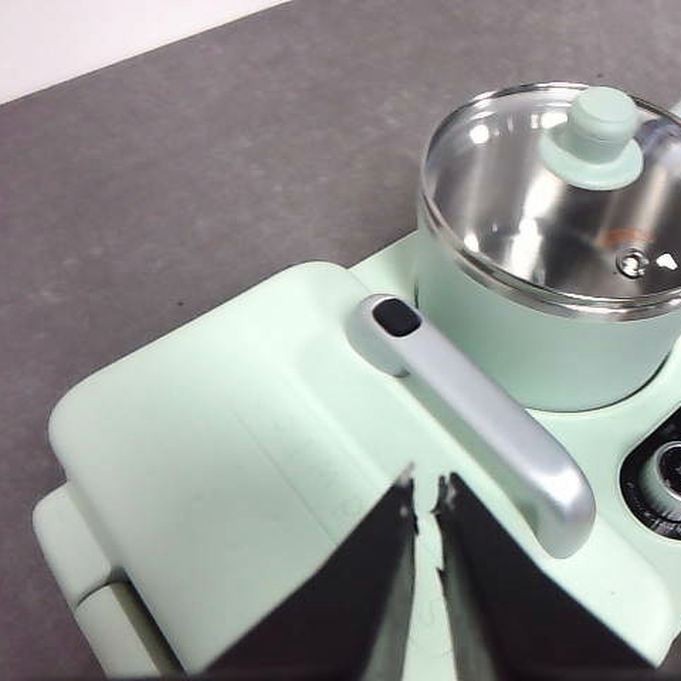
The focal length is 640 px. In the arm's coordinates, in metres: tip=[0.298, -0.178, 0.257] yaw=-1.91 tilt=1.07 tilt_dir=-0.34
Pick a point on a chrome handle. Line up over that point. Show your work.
Chrome handle: at (483, 417)
Going straight down, the gripper lands at: (429, 660)
Error right in the image ≈ 0.023 m
Error up in the image ≈ 0.080 m
Image right, in the arm's axes = (cos(yaw), sin(yaw)) = (cos(-1.91), sin(-1.91)) = (-0.333, -0.943)
Image up, in the arm's axes = (-sin(yaw), cos(yaw)) = (0.943, -0.333)
Move = error right × image right + error up × image up = 0.023 × (-0.333, -0.943) + 0.080 × (0.943, -0.333) = (0.068, -0.048) m
New position = tip + move = (0.298, -0.178) + (0.068, -0.048) = (0.366, -0.226) m
Length of the move = √(0.068² + (-0.048)²) = 0.083 m
Lined up already (within 0.02 m)? 0.083 ≥ 0.02, so no
